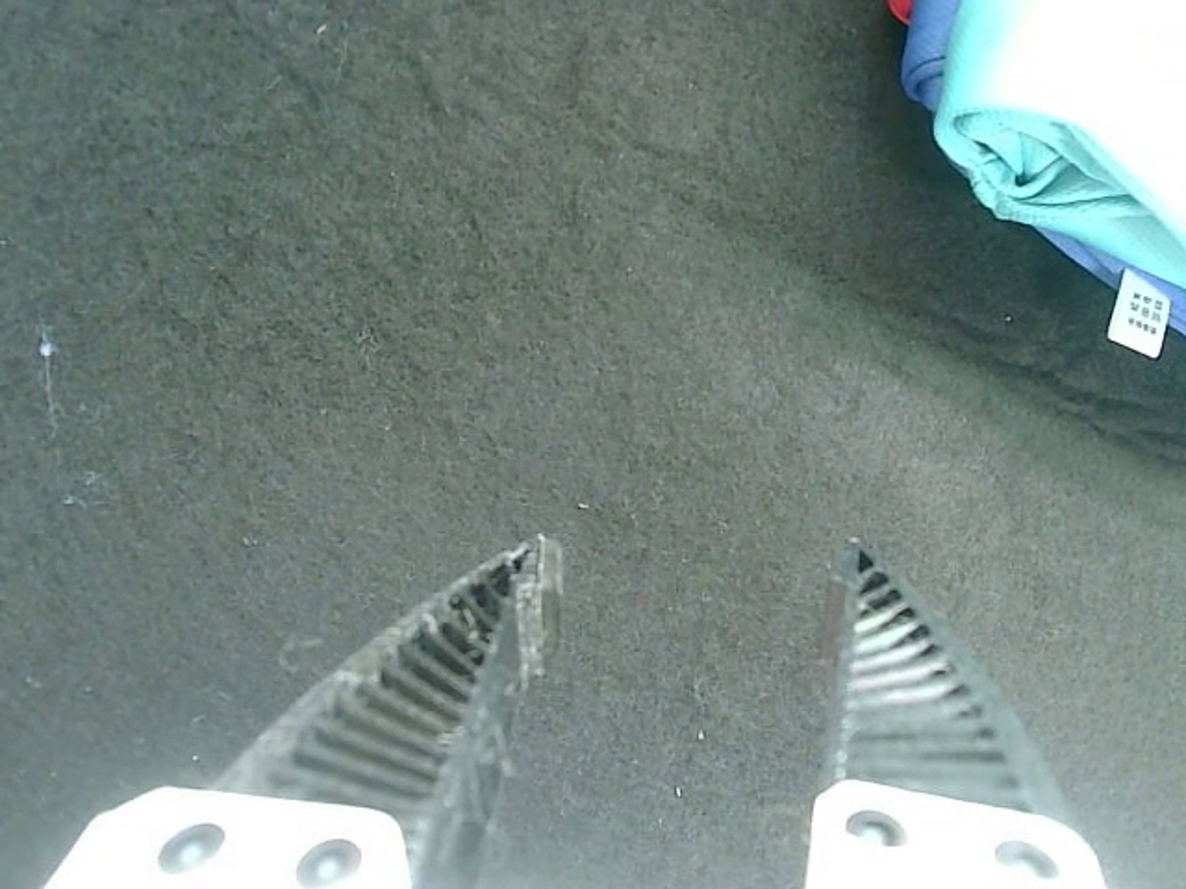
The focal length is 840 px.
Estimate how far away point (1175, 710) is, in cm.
23.0
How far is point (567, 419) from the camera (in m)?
0.21
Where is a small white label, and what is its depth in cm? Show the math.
Location: (1144, 312)
Edge pixels: (1132, 349), (1149, 281)
Size in pixels = sqrt((1149 - 1132)**2 + (349 - 281)**2) = 70 px
Actual size ~ 1.8 cm
Distance from the camera = focal length * actual size / size in pixels = 840 * 1.8 / 70 = 21.6 cm
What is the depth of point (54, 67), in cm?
19.7
